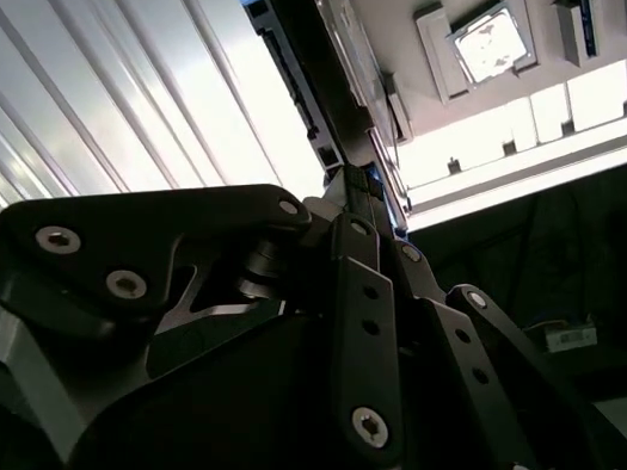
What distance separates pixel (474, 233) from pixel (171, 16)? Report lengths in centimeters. 111 cm
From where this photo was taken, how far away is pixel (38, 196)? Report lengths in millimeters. 377 mm
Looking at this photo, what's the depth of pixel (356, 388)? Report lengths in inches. 3 in
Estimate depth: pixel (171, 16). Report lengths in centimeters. 30 cm
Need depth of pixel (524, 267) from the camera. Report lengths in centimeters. 135 cm
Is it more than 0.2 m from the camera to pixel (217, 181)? Yes
